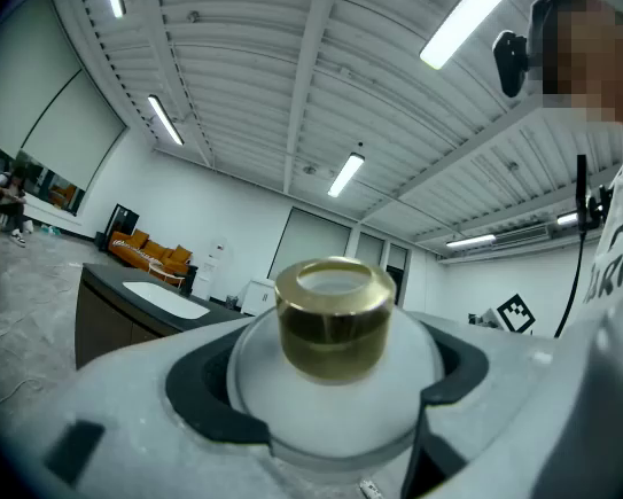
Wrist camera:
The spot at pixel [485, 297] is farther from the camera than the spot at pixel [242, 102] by 1.3 metres.
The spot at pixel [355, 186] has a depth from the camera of 3.1 metres.
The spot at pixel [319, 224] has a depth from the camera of 4.2 metres.
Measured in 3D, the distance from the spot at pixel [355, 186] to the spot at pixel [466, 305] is 4.4 metres.
